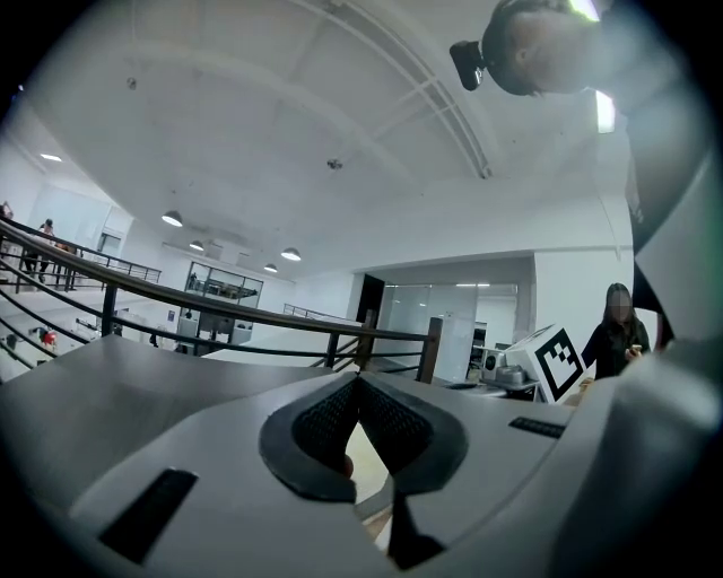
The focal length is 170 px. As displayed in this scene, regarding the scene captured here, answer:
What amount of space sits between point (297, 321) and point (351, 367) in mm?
2539

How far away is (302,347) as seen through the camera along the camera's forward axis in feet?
7.900

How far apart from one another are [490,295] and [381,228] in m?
5.316

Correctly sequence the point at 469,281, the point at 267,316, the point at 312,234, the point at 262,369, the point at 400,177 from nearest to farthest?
the point at 262,369, the point at 267,316, the point at 400,177, the point at 469,281, the point at 312,234

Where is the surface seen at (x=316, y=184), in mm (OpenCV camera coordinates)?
(-914, -2297, 3317)

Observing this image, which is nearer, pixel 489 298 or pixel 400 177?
pixel 400 177

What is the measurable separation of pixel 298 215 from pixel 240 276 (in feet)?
10.737

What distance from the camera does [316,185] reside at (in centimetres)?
335.0

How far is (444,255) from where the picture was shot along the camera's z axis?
240.4 centimetres

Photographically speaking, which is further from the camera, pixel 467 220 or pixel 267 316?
pixel 467 220

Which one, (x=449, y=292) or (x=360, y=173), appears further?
(x=449, y=292)

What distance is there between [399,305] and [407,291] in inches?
19.26

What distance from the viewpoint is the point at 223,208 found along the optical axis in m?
4.292

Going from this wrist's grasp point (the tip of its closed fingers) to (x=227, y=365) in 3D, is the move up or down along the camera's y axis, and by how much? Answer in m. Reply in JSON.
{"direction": "down", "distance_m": 0.318}

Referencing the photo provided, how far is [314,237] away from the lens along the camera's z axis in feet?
18.440

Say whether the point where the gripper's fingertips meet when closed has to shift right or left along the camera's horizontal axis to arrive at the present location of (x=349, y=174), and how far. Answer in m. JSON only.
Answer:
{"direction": "left", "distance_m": 0.187}

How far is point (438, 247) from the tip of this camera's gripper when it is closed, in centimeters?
278.3

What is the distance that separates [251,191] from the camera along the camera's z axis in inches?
141.71

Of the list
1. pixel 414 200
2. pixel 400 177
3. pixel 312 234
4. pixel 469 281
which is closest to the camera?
pixel 400 177

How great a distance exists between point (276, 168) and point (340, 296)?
3461mm

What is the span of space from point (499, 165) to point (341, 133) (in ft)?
7.729

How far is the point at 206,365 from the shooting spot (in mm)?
589

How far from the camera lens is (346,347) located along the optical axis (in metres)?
3.038

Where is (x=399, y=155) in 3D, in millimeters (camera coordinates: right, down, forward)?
(661, -2207, 2328)

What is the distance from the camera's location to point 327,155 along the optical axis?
2.525 metres

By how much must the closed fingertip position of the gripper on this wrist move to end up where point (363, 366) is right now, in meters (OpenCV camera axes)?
(0.078, 1.502, 3.173)

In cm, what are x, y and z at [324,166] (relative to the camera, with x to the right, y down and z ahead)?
(-64.7, -234.6, 279.5)
